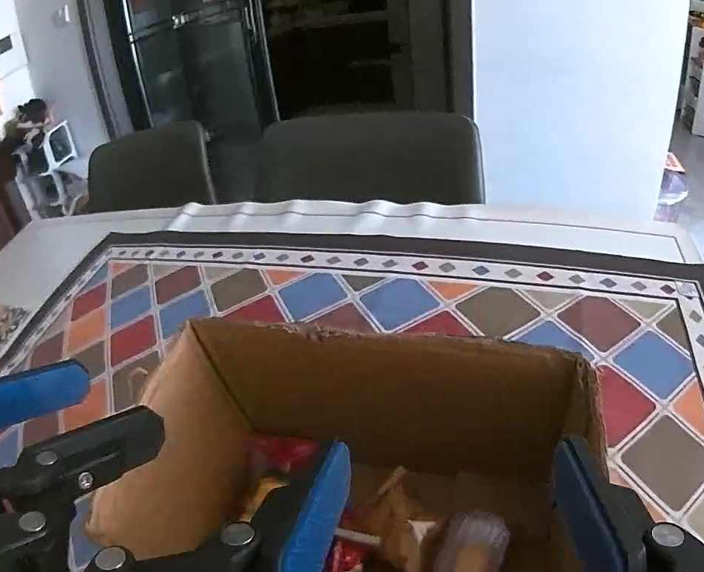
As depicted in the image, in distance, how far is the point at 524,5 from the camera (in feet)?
3.28

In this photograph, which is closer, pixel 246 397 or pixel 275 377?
pixel 275 377

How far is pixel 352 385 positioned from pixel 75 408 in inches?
15.06

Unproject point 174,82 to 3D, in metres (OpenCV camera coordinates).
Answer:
(-0.769, -0.834, 1.676)

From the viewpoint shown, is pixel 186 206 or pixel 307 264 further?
pixel 186 206

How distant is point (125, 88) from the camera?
1716 mm

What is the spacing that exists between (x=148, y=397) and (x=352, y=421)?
13.1 cm

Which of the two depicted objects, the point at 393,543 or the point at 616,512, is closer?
the point at 616,512

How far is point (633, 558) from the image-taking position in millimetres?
60

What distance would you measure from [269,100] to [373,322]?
4.403 feet

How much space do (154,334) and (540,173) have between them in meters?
1.19

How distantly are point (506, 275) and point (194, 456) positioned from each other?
0.37 meters

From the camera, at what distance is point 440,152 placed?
64.2 centimetres

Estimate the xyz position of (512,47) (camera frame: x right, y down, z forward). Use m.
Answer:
(0.403, -0.670, 1.086)

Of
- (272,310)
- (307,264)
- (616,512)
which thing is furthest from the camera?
(307,264)

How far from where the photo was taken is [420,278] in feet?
1.67

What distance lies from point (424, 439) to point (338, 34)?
3341 millimetres

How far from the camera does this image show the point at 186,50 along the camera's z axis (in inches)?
61.69

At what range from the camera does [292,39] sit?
10.227 feet

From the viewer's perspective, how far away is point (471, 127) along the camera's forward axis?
62.0 centimetres

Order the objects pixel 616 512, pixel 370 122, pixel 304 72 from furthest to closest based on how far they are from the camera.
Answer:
pixel 304 72 → pixel 370 122 → pixel 616 512

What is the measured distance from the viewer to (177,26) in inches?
59.23

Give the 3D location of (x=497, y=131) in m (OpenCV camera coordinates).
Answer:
(0.411, -0.465, 1.259)
